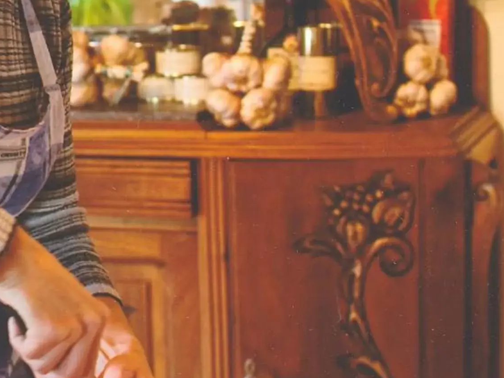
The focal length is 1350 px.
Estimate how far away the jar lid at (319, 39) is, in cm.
228.3
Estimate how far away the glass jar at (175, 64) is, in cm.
240.2
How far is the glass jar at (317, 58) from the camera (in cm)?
228.1
